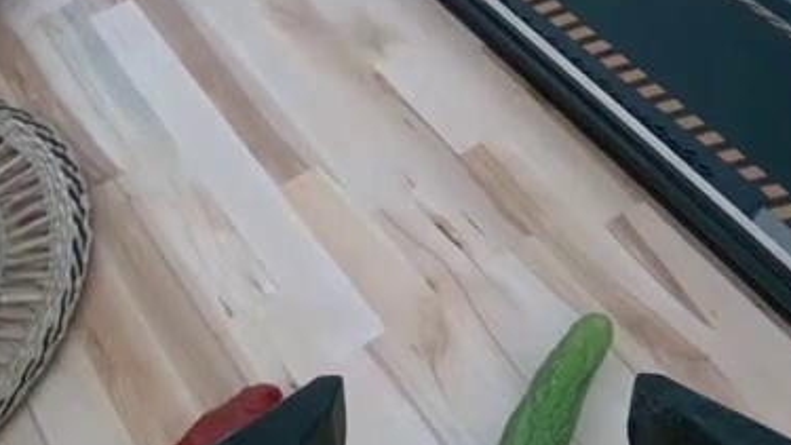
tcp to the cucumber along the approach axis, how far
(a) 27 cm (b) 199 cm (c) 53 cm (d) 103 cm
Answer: (a)
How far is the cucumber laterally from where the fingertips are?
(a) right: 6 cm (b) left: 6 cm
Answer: (a)
